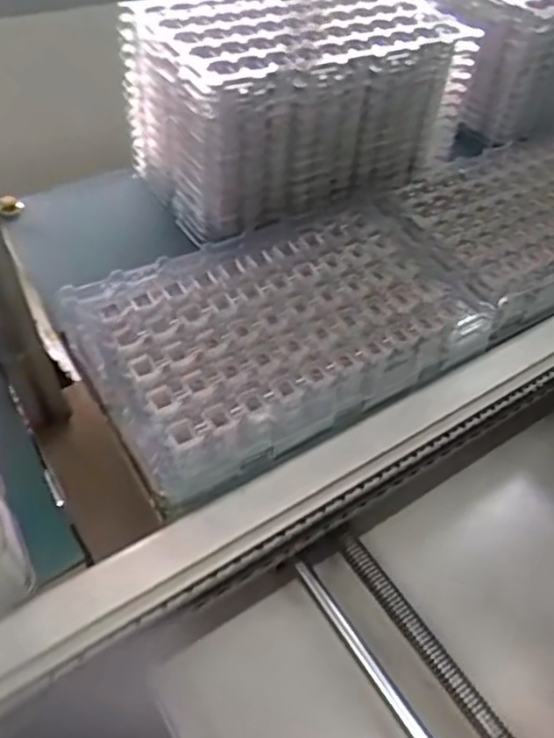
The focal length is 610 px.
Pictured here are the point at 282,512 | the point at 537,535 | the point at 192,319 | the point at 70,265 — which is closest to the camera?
the point at 282,512

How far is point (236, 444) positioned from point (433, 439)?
169 millimetres

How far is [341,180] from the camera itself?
2.250ft

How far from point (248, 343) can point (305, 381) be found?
62 mm

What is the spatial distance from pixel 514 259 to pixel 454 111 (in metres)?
0.214

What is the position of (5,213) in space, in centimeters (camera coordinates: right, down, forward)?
(-29.3, -16.9, 67.7)

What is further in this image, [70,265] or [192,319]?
[70,265]

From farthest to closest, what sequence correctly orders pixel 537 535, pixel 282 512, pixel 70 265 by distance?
1. pixel 70 265
2. pixel 537 535
3. pixel 282 512

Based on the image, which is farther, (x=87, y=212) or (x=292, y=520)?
(x=87, y=212)

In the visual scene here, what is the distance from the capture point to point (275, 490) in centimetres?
47.3

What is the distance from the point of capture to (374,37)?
0.615 meters

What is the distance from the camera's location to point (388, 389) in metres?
0.519

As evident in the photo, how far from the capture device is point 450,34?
636 mm

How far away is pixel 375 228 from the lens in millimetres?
618

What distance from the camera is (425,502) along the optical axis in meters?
0.615

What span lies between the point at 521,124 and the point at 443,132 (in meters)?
0.192

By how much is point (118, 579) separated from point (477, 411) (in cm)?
32.1

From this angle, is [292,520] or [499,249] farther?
[499,249]

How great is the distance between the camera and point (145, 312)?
530mm

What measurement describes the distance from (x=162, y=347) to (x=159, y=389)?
0.152ft

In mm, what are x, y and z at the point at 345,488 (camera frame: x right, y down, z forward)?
(55, 94, 485)

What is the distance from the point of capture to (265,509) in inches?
18.25

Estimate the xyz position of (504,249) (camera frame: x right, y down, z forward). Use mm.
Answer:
(233, -122, 613)
